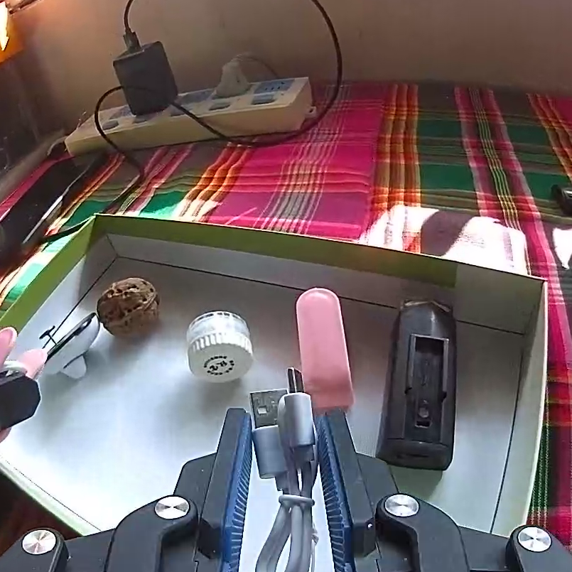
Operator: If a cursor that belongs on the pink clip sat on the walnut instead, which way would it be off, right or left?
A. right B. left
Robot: B
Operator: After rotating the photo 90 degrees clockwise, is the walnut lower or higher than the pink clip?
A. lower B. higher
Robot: B
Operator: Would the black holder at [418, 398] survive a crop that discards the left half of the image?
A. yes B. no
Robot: A
